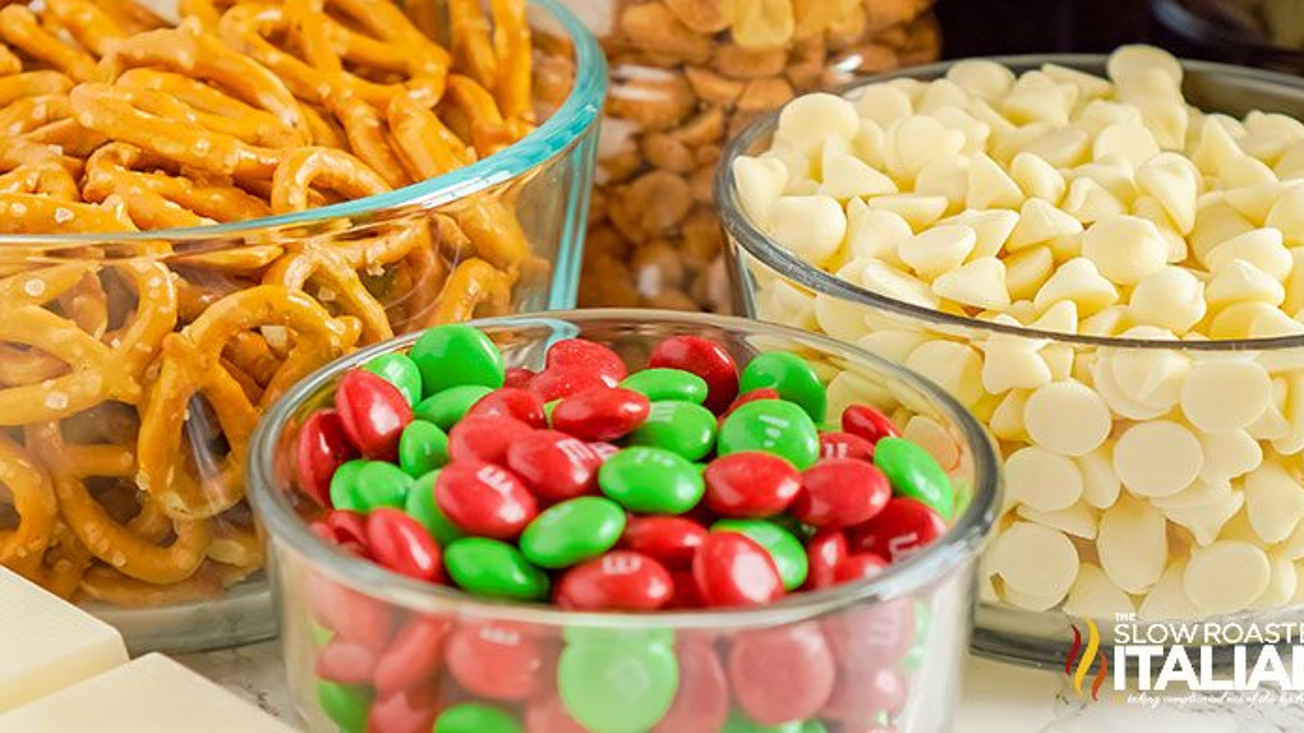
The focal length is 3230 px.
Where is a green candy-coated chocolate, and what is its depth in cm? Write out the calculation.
Location: (494, 570)
Edge pixels: (443, 552), (546, 589)
Size in pixels = √((546 - 443)² + (589 - 552)²) = 109 px
True size ≈ 1.3 cm
Distance = focal length × true size / size in pixels = 3230 × 1.3 / 109 = 38.5 cm
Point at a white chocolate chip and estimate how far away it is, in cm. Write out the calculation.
Location: (1156, 458)
Edge pixels: (1113, 460), (1199, 456)
Size in pixels = √((1199 - 1113)² + (460 - 456)²) = 86 px
True size ≈ 1.1 cm
Distance = focal length × true size / size in pixels = 3230 × 1.1 / 86 = 41.3 cm
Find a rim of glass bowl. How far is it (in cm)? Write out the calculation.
Location: (693, 619)
Edge pixels: (248, 490), (997, 501)
Size in pixels = √((997 - 248)² + (501 - 490)²) = 749 px
True size ≈ 8.8 cm
Distance = focal length × true size / size in pixels = 3230 × 8.8 / 749 = 37.9 cm
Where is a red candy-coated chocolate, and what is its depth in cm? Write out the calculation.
Location: (616, 583)
Edge pixels: (554, 589), (672, 580)
Size in pixels = √((672 - 554)² + (589 - 580)²) = 118 px
True size ≈ 1.4 cm
Distance = focal length × true size / size in pixels = 3230 × 1.4 / 118 = 38.3 cm
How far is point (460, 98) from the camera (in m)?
0.498
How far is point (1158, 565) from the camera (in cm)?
42.8
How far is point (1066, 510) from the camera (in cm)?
42.8
